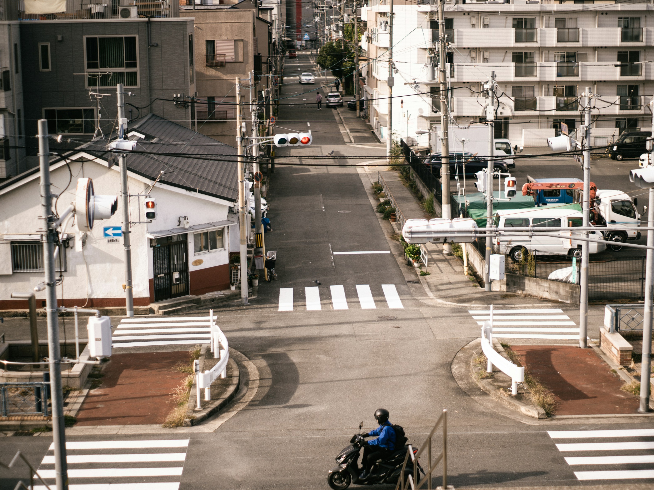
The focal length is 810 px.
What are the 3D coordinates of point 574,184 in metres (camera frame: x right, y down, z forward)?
(10.96, -2.70, 35.81)

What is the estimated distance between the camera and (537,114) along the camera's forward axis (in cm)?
5576

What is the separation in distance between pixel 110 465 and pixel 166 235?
12637 millimetres

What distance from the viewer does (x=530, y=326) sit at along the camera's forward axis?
2556 centimetres

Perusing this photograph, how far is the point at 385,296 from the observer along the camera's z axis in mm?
29659

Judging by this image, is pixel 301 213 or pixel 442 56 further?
pixel 301 213

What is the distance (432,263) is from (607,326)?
35.9 ft

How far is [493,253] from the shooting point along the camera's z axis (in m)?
31.2

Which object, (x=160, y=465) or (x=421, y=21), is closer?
(x=160, y=465)

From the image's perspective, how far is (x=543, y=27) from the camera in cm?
5507

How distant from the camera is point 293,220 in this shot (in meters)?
41.1

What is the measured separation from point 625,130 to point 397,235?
26.9 m

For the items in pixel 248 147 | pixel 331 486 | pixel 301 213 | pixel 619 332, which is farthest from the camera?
pixel 301 213

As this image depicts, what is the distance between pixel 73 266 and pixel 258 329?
6874 mm

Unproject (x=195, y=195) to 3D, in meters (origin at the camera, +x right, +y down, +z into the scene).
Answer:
(-4.63, -1.74, 28.51)

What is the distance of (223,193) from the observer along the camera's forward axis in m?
30.9

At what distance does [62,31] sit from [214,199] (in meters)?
17.6

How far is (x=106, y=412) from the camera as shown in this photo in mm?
19133

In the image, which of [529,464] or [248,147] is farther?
[248,147]

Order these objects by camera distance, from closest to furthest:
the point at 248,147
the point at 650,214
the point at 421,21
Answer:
1. the point at 650,214
2. the point at 248,147
3. the point at 421,21

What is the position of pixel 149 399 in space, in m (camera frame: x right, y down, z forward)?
(-4.37, 3.81, 19.95)

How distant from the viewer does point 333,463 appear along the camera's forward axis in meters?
16.2

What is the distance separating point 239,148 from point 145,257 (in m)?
5.06
